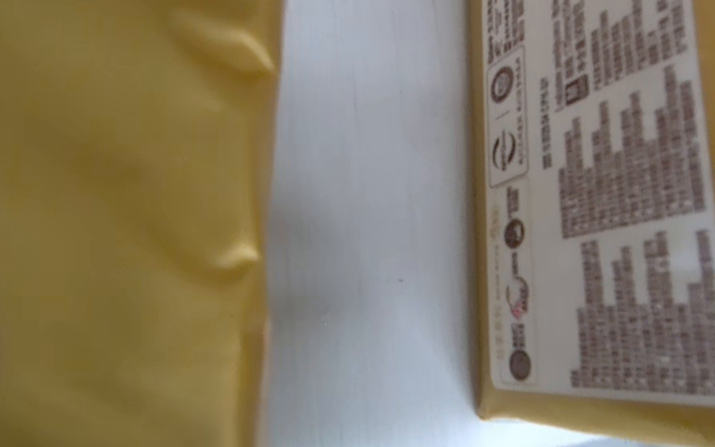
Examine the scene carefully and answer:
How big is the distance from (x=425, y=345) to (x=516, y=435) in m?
0.04

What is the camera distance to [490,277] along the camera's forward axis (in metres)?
0.16

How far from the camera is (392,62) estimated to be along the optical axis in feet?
0.57

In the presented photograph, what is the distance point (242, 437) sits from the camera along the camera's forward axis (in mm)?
53

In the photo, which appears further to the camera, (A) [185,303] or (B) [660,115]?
(B) [660,115]

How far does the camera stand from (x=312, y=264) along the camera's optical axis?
0.15m

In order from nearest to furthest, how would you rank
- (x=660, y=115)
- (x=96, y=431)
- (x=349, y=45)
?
(x=96, y=431) → (x=660, y=115) → (x=349, y=45)

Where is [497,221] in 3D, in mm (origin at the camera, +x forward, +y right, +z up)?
(162, 42, 0)

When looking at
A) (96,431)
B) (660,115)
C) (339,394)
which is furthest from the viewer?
(339,394)

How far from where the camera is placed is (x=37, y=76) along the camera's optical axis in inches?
1.96

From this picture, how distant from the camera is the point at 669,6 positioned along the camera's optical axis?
4.86 inches

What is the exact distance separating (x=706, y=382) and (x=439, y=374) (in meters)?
0.07

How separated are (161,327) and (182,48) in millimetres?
28

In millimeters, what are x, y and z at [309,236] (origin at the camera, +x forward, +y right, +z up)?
(149, -14, -4)

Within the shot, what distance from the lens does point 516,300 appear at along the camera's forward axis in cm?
15.2

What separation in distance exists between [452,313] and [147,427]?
12.9cm

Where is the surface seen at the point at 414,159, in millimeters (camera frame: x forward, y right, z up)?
(171, 18, 19)

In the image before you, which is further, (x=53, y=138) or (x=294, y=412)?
(x=294, y=412)

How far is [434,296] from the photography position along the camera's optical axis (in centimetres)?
16.5

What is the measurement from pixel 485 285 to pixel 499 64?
0.213ft

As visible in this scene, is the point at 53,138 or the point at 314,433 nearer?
the point at 53,138

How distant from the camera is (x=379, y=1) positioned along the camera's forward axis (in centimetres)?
17.8

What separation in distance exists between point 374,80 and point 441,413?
3.86 inches
